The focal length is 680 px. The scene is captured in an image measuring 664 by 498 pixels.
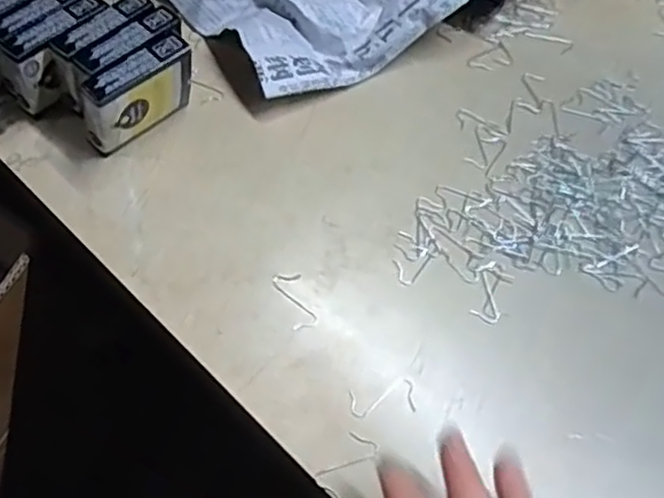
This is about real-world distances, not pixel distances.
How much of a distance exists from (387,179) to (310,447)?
0.580ft

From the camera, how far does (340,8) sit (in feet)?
1.616

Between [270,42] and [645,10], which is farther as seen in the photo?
[645,10]

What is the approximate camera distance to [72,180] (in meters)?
0.414

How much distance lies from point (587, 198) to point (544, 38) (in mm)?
147

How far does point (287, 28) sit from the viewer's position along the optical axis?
485mm

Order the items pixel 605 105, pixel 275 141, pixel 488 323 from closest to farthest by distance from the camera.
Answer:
pixel 488 323, pixel 275 141, pixel 605 105

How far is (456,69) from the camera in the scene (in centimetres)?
50.3

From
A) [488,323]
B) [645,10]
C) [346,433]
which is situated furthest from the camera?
[645,10]

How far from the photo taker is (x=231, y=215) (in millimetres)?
414

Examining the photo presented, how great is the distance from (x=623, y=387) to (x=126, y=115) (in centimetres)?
31.4

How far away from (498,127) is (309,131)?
0.411 feet

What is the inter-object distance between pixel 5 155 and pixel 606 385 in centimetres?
37.6

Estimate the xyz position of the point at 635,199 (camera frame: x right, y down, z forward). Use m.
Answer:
(0.182, -0.031, 0.455)

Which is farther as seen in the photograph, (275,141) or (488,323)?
(275,141)

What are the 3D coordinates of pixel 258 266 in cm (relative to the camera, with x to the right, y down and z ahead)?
(-4.4, 1.0, 39.4)

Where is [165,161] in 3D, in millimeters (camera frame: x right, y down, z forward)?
(-108, -56, 428)

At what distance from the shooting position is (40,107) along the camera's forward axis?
422 mm

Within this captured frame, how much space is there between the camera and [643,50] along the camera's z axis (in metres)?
0.532

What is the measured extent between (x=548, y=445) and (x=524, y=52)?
0.286 m

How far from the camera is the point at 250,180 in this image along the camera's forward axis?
0.430m

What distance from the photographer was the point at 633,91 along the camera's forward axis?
0.508m

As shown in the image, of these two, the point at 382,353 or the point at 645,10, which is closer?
the point at 382,353
